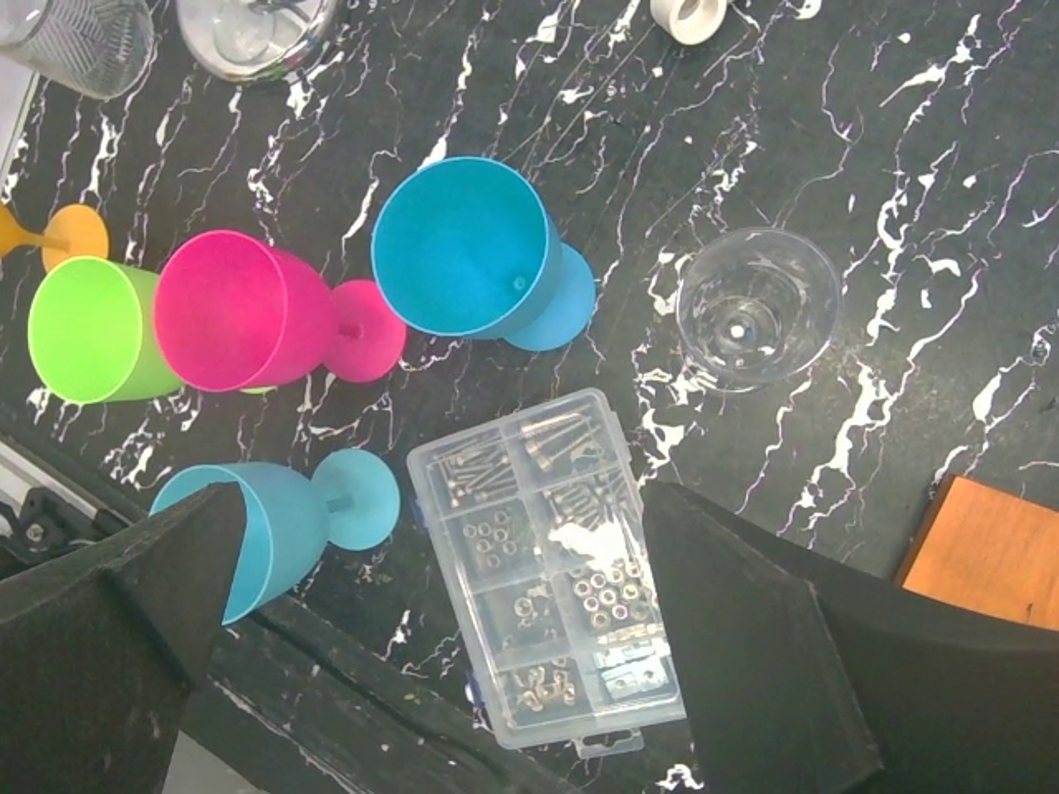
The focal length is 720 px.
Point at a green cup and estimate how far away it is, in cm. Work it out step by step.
Location: (96, 356)
Edges: (82, 257), (111, 400)
Apparent size = √((111 − 82)² + (400 − 257)²) = 146 px
Real size ≈ 8.3 cm
Distance from the camera = focal length × real size / apparent size = 720 × 8.3 / 146 = 40.9 cm
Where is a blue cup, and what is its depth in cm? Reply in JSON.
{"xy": [482, 277], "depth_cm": 42.7}
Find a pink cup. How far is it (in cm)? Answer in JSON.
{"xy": [252, 321], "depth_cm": 44.4}
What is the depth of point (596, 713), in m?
0.43
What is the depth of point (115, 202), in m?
0.60
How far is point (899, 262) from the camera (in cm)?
41.0
